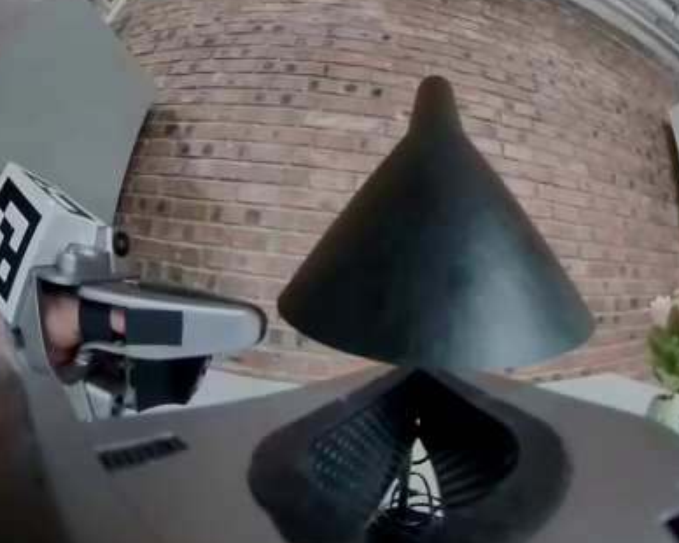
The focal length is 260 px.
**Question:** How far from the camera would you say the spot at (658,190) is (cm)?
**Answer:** Measured from the camera, the spot at (658,190) is 55.5 cm away.

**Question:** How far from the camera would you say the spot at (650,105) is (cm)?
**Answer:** Measured from the camera, the spot at (650,105) is 54.2 cm away.

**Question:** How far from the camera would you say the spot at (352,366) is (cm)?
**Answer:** Measured from the camera, the spot at (352,366) is 67.6 cm away.

